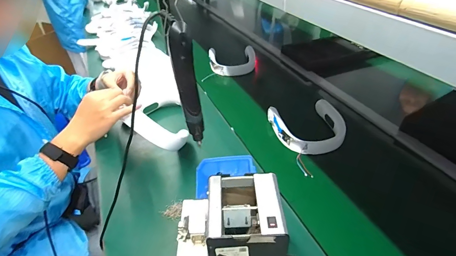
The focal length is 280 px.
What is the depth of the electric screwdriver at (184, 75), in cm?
46.8
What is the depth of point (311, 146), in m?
0.827
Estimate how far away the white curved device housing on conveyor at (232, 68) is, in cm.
124.4
